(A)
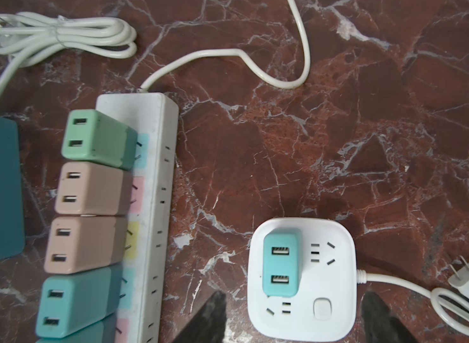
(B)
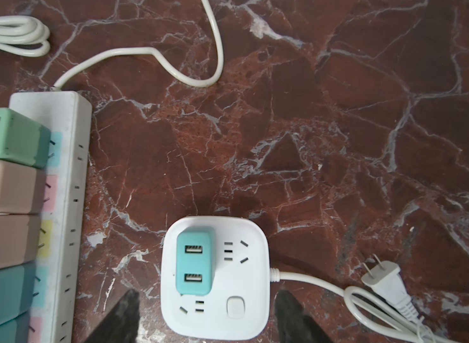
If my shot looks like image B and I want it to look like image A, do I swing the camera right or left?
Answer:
left
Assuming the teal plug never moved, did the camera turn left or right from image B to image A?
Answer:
left
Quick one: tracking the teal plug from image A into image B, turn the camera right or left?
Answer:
left
